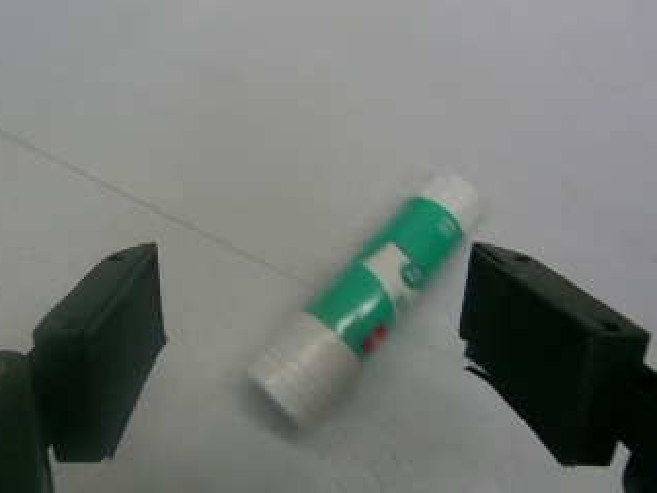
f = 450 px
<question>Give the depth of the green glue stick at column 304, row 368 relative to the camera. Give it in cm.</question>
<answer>Looks like 12.9 cm.</answer>
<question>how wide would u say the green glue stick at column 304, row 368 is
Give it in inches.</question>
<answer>I'd put it at 0.9 in.</answer>
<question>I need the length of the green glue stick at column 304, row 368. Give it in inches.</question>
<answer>It comes to about 3.8 in.</answer>
